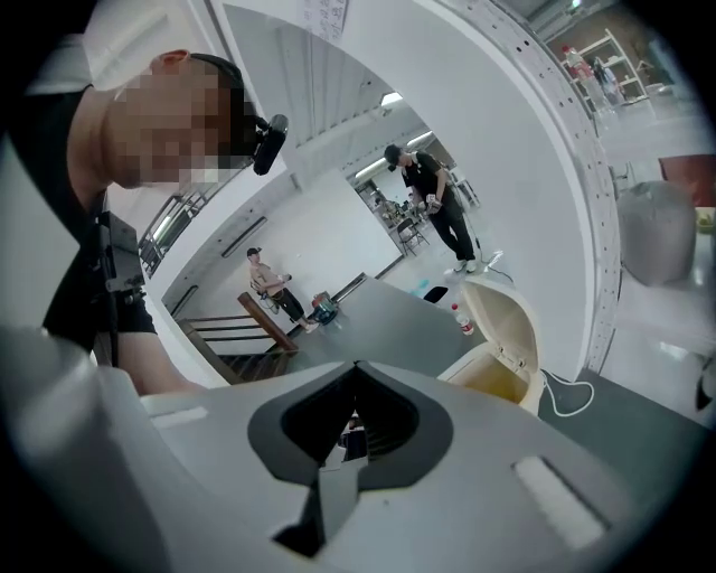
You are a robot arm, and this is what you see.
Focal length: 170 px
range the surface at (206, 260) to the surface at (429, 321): 4.29 meters.
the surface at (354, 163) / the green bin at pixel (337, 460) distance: No green bin visible.
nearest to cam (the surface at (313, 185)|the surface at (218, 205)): The surface at (218, 205).
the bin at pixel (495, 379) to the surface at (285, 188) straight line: 4.01 meters.
